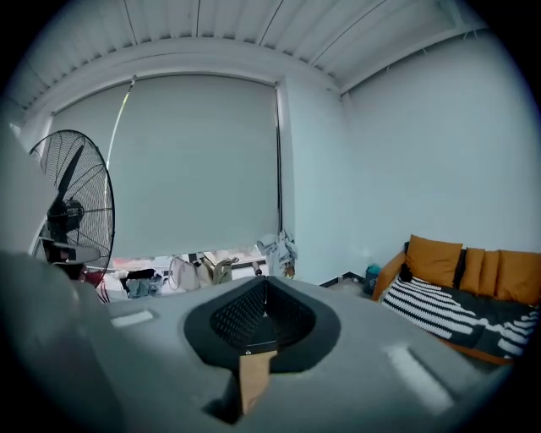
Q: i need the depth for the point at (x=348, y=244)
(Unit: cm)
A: Around 145.9 centimeters.
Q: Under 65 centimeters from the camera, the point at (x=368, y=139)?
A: No
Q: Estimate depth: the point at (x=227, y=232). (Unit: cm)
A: Approximately 116.0 centimeters.
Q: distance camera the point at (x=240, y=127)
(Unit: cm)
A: Depth: 110.7 centimeters.
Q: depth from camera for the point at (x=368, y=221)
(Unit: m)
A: The depth is 1.343 meters.
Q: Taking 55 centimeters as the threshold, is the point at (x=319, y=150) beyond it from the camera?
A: Yes
